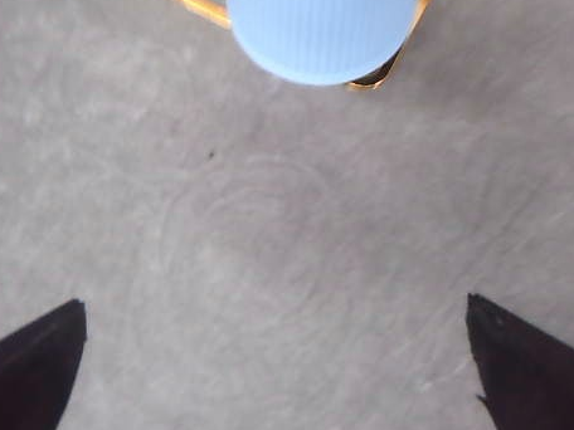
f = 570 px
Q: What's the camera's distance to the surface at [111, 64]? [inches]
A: 11.6 in
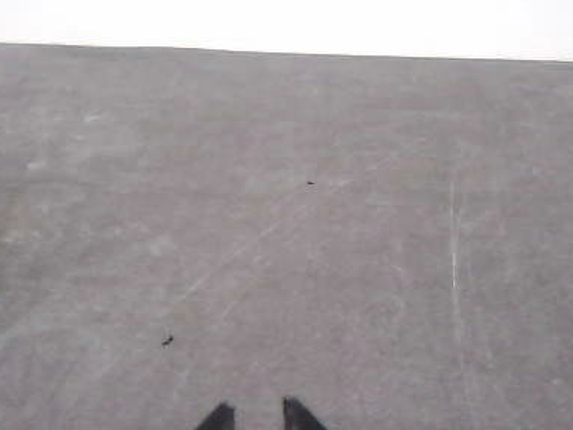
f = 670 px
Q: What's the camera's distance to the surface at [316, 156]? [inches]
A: 19.4 in
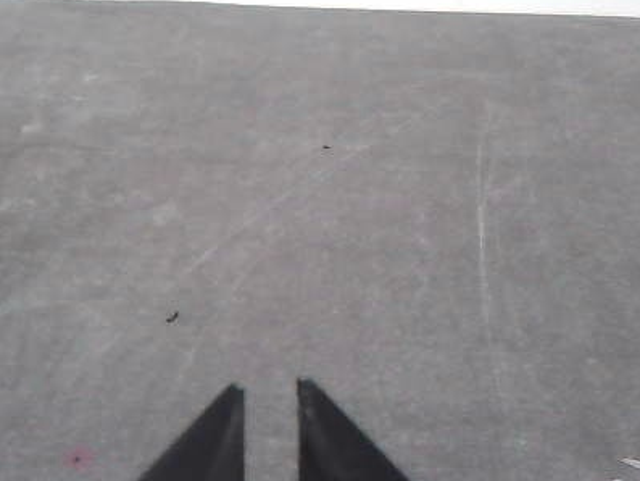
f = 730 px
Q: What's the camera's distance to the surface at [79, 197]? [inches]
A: 15.2 in
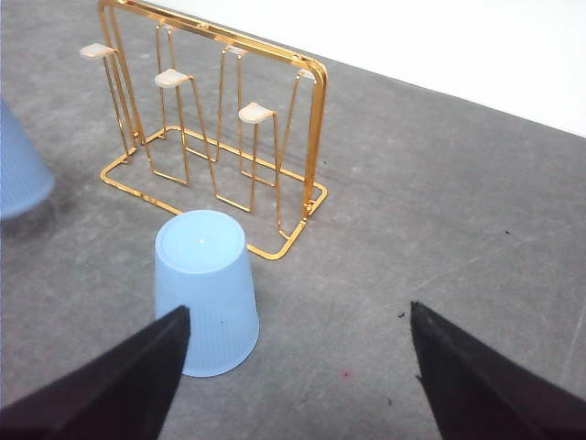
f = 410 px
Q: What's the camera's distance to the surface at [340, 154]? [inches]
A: 21.2 in
